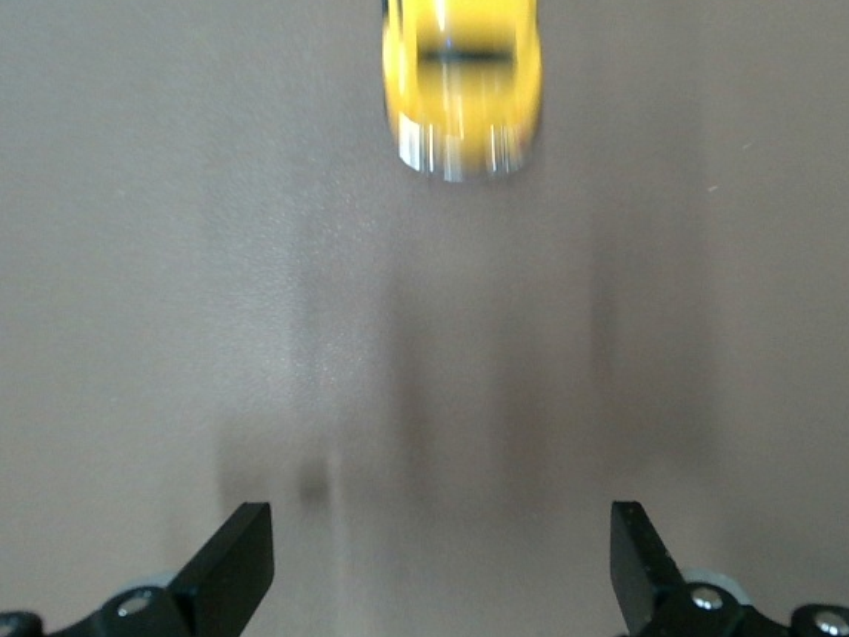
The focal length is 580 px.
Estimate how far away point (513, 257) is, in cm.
18.3
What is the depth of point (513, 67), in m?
0.16
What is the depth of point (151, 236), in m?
0.17
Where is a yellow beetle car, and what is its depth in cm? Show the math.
Pixel: (463, 67)
Endpoints: (382, 57), (539, 55)
Span in pixels = √((539 − 382)² + (57 − 55)²) = 157 px
Real span ≈ 4.5 cm
Depth = focal length × real span / span in pixels = 580 × 4.5 / 157 = 16.6 cm
